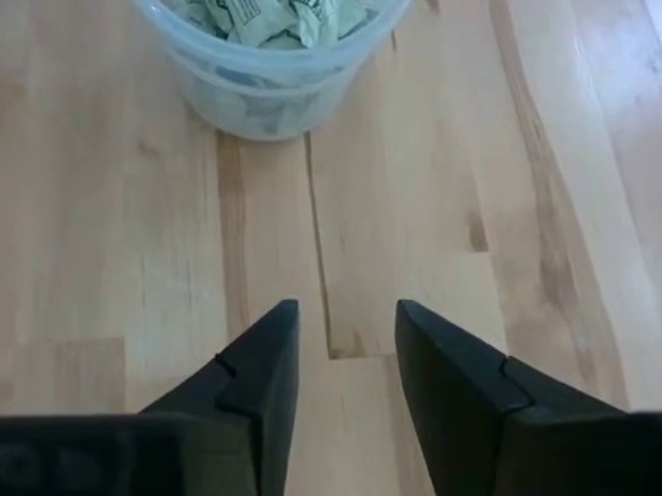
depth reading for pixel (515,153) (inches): 10
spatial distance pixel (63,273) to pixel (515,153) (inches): 9
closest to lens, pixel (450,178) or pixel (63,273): pixel (63,273)
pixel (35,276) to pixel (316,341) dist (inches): 5
